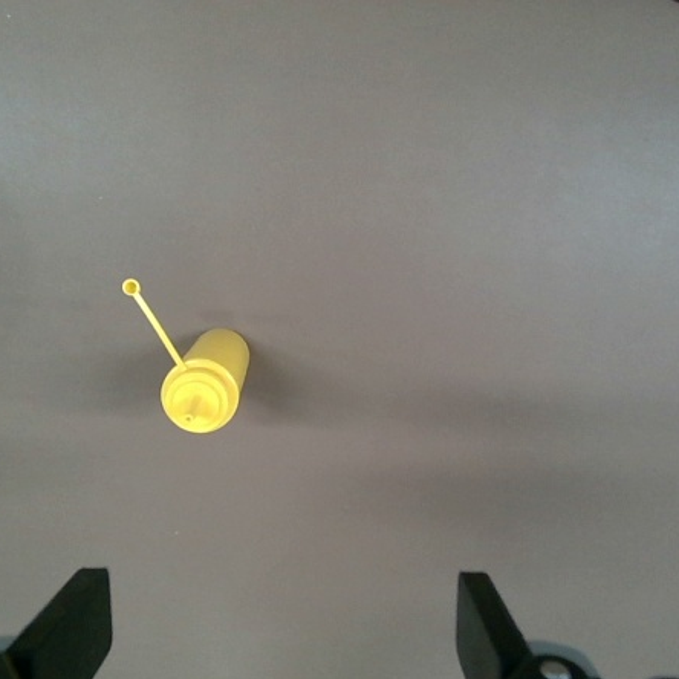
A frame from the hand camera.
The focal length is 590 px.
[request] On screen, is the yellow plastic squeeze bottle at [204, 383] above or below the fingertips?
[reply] above
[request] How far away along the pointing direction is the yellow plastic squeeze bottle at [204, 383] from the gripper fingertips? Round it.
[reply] around 8 inches
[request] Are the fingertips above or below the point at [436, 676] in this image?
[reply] above
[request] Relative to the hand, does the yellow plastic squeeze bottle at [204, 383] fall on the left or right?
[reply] left
